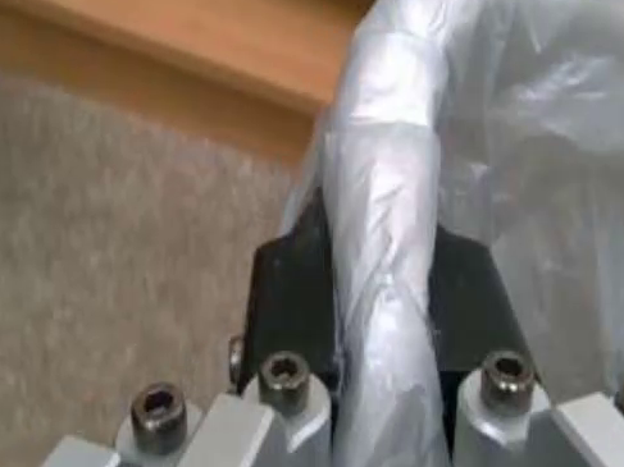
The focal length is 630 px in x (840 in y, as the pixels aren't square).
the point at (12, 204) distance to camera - 0.391m
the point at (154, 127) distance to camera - 0.447m
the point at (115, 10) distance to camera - 0.401m
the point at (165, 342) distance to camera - 0.383m
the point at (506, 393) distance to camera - 0.093m
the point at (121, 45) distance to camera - 0.401m
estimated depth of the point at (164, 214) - 0.420m
